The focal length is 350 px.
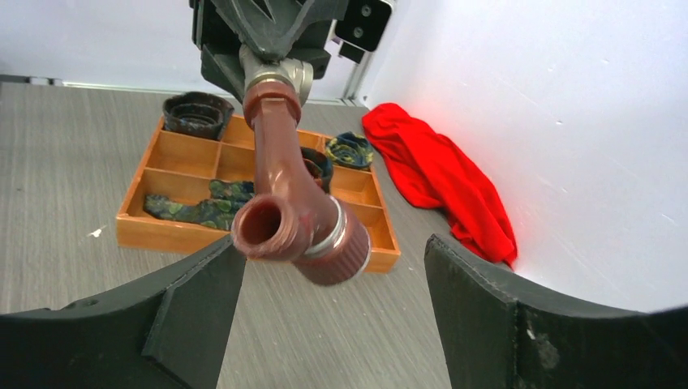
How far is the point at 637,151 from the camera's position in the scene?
47.9 cm

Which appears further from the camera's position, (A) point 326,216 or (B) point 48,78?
(B) point 48,78

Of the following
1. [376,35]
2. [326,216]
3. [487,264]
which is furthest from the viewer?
[376,35]

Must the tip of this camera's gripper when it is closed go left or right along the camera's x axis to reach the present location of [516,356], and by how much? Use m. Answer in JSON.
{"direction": "right", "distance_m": 0.039}

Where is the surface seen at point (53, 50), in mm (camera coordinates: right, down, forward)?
(-492, -256, 598)

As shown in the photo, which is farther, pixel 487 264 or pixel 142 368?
pixel 487 264

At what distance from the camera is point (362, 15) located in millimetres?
285

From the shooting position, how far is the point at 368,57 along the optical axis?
0.886 m

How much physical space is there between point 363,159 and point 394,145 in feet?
0.441

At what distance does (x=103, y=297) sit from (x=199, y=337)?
31 mm

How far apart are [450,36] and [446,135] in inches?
7.81

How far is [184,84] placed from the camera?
744 mm

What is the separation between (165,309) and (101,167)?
0.483 meters

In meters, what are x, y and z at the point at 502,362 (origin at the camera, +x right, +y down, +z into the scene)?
(0.036, 0.036, 0.077)

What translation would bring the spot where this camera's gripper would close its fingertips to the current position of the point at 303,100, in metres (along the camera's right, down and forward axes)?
(-0.016, -0.071, 0.040)

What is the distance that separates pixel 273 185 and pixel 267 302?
32.0cm

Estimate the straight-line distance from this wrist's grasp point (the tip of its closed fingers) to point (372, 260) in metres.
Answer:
0.341

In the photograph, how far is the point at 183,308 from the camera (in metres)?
0.091

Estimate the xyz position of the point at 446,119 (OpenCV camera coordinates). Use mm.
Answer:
(223, -165, 730)

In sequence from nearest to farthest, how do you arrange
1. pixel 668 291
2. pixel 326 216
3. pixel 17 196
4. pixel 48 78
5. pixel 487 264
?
pixel 487 264 → pixel 326 216 → pixel 17 196 → pixel 668 291 → pixel 48 78

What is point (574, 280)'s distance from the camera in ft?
1.827

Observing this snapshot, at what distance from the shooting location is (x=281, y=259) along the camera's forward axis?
0.110m

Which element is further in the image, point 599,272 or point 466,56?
point 466,56

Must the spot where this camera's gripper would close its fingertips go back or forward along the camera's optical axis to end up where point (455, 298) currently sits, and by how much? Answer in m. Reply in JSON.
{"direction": "back", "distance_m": 0.041}

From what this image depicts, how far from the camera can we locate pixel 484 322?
0.086m

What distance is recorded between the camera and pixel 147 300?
0.253 feet

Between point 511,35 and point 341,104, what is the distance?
435 mm
